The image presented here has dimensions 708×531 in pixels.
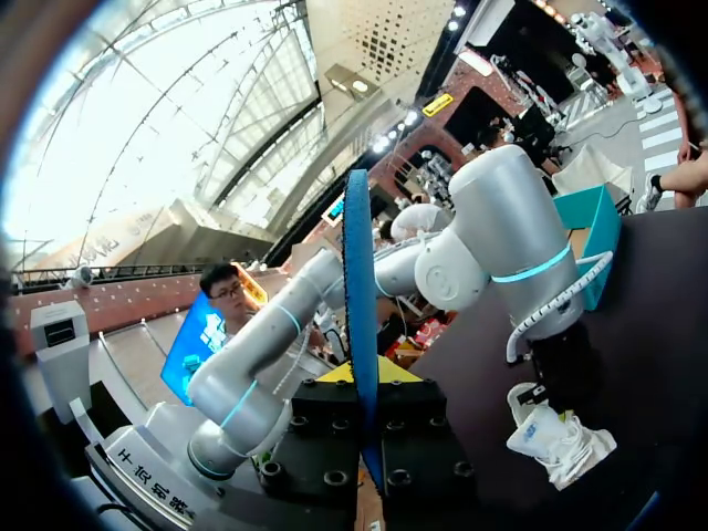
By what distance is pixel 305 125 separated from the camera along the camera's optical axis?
573.6 centimetres

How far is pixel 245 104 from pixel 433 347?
19.569 ft

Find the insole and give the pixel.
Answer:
(355, 288)

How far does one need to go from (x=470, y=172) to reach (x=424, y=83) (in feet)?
23.62

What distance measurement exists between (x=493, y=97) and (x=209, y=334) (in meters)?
6.98

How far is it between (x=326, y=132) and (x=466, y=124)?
13.272ft

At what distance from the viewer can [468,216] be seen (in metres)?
0.20

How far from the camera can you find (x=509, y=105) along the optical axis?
3761mm

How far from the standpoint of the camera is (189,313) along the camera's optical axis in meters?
1.15

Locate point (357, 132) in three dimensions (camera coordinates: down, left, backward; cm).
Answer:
(-422.9, 36.9, -614.3)

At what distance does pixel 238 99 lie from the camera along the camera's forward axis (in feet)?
11.53

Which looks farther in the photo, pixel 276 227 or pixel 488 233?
pixel 276 227

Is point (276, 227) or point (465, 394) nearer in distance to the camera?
point (465, 394)

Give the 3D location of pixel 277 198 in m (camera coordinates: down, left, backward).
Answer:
(-2.308, 2.917, -6.660)

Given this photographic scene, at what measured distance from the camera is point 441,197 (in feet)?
14.61

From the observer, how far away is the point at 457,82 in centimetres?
449.3

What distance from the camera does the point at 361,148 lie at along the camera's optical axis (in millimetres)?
6645

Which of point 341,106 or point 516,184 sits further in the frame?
point 341,106
